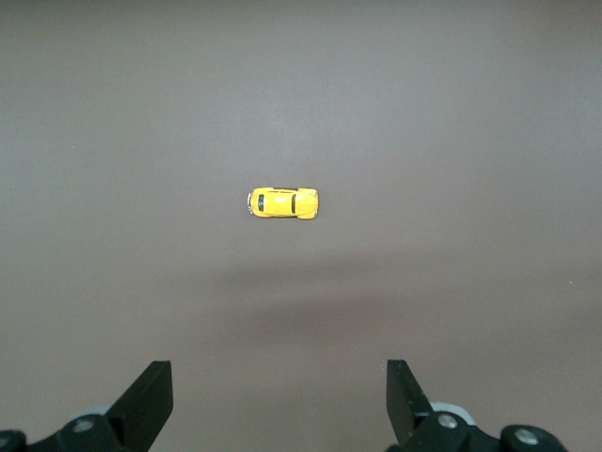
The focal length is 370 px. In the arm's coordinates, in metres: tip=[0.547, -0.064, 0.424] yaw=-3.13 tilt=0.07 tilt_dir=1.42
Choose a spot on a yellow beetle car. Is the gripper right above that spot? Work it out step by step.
Yellow beetle car: at (266, 201)
Going straight down, the gripper lands at: (300, 227)
Error right in the image ≈ -0.050 m
Error up in the image ≈ 0.045 m
Image right, in the arm's axes = (cos(yaw), sin(yaw)) = (cos(-3.13), sin(-3.13)) = (-1.000, -0.012)
Image up, in the arm's axes = (-sin(yaw), cos(yaw)) = (0.012, -1.000)
Move = error right × image right + error up × image up = -0.050 × (-1.000, -0.012) + 0.045 × (0.012, -1.000) = (0.051, -0.044) m
Goal = tip + move = (0.547, -0.064) + (0.051, -0.044) = (0.598, -0.108) m
Distance to move = √(0.051² + (-0.044)²) = 0.067 m
Lined up (within 0.02 m)? 0.067 ≥ 0.02, so no
